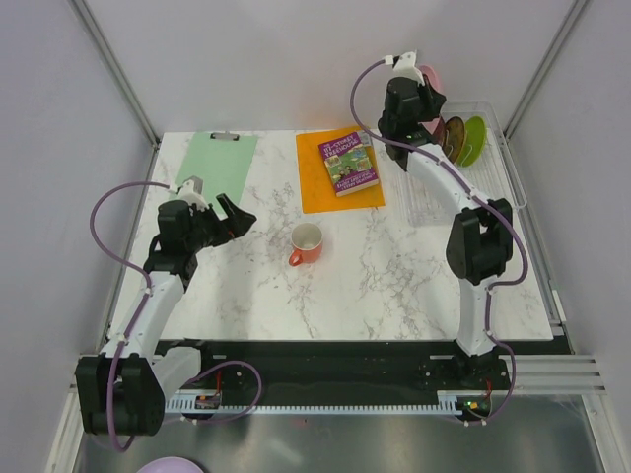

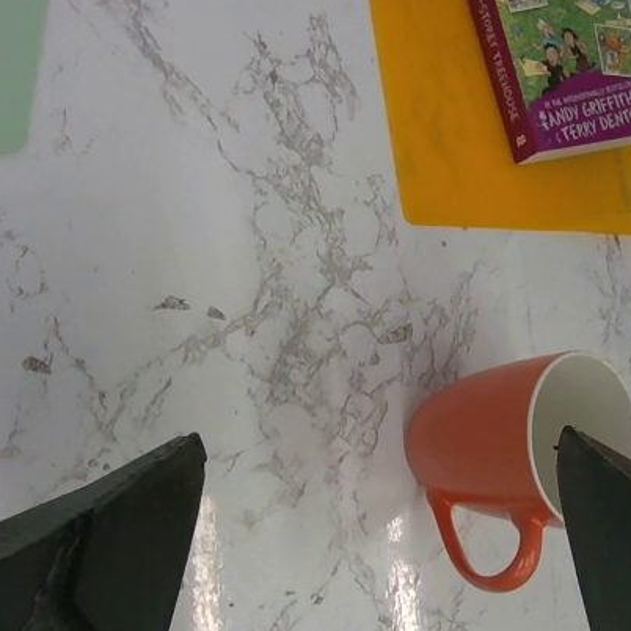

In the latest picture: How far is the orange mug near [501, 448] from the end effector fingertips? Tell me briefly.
The fingertips are 0.134 m from the orange mug near [501, 448].
